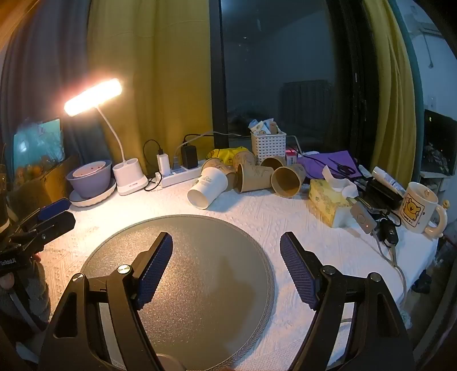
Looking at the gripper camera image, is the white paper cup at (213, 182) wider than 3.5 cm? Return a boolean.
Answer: true
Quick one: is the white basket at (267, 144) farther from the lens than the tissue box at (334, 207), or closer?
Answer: farther
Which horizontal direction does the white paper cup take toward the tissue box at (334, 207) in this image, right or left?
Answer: right
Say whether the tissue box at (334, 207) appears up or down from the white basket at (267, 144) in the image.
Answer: down
